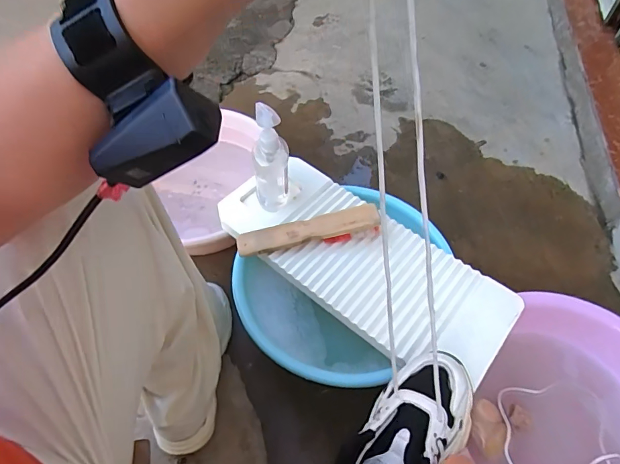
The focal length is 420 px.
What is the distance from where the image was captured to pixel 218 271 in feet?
2.590

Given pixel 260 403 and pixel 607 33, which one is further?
pixel 607 33

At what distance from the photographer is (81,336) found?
31.1 cm

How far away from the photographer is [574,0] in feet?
4.226

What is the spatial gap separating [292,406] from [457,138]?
2.332 ft

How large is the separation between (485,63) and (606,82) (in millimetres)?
303

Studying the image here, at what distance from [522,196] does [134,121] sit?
87.4 centimetres

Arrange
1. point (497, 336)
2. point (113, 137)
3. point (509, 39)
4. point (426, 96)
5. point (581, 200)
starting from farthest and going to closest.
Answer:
point (509, 39) → point (426, 96) → point (581, 200) → point (497, 336) → point (113, 137)

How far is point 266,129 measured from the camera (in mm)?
574

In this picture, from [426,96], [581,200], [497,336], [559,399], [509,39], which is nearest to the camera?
[497,336]

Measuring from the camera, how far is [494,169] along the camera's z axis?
3.077ft

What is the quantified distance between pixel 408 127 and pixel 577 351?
60.8cm

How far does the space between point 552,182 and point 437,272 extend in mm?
495

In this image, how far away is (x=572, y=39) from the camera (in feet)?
3.768

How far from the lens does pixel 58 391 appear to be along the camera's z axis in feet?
1.020

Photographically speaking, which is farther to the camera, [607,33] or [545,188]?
[607,33]

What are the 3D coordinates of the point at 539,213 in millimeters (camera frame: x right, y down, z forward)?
(475, -38, 861)

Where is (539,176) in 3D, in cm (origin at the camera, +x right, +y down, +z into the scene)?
(51.1, -12.5, 92.6)

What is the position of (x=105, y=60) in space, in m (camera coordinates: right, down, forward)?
(-0.097, -0.081, 0.196)

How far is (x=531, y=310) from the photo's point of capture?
0.631m

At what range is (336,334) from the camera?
630 millimetres

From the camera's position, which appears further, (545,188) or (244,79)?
(244,79)

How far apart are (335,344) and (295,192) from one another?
0.253m
